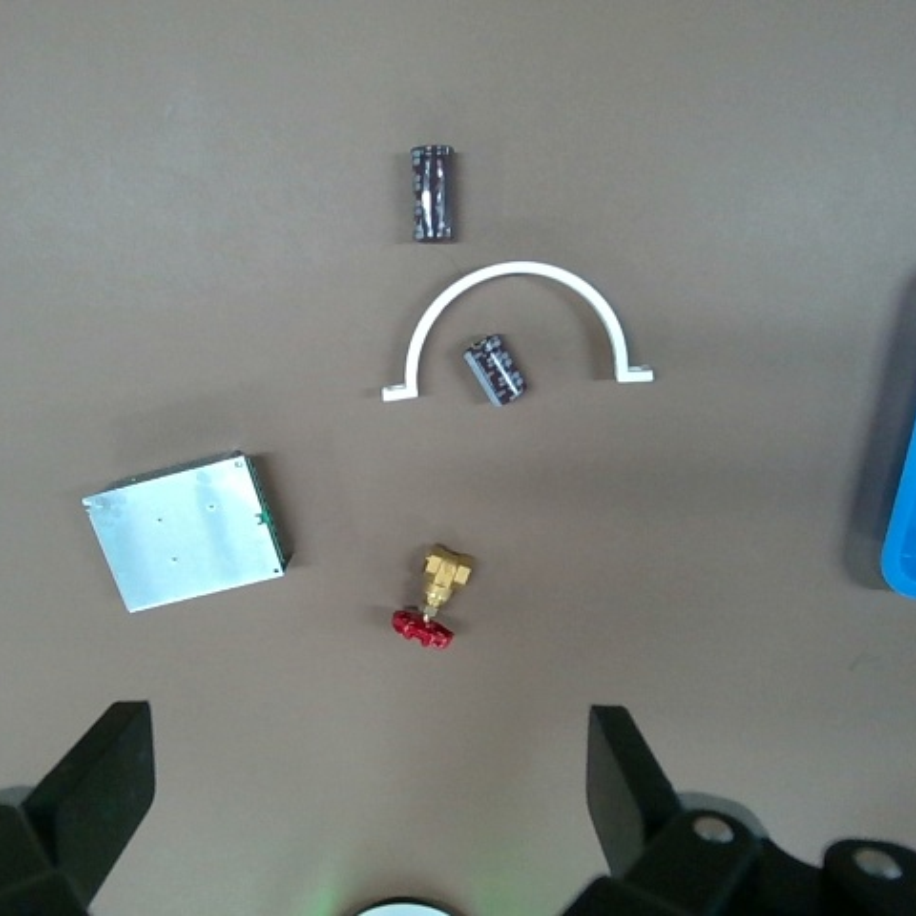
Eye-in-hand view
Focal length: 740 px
Tell me whether the jaws would still fall short of the white curved clamp once pushed 80 cm along their axis. (Y/N) -> N
How far does the white curved clamp sit to either side of the jaws? Measure in centimetres. Reply in plain English. -> Maybe 7.9 cm right.
As viewed from the wrist camera, by how much is the white curved clamp above or below the gripper's line? Measure in centimetres. Reply in plain English. -> Approximately 17.0 cm up.
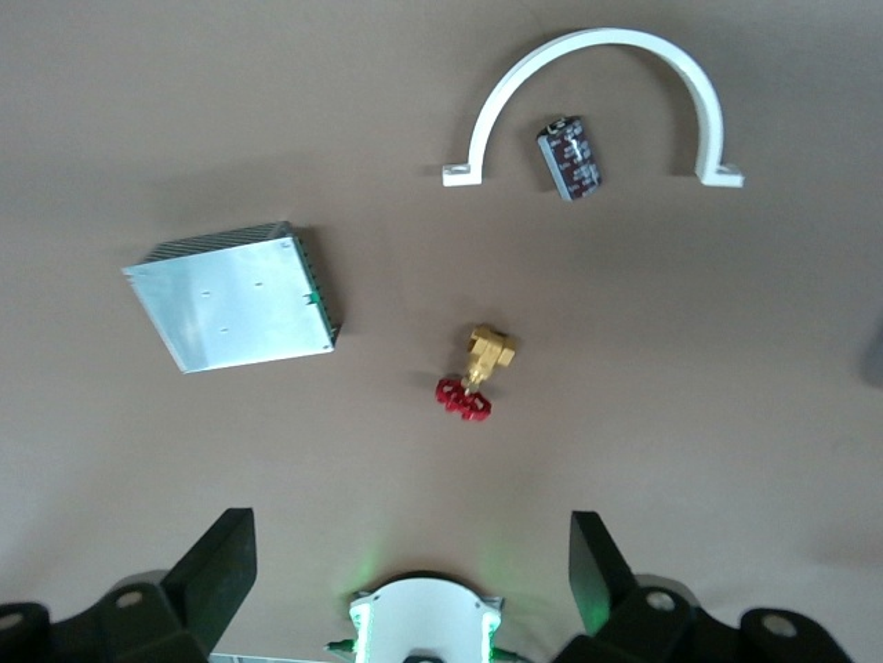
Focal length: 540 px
Tell me whether the jaws would still fall short of the white curved clamp once pushed 40 cm along their axis. (Y/N) -> N
How far does the white curved clamp sit to either side of the jaws? Measure in centimetres. Reply in plain English. -> Maybe 18.5 cm right.
As viewed from the wrist camera, by how much is the white curved clamp above or below the gripper's line? Measure in centimetres. Reply in plain English. -> Approximately 15.3 cm up.
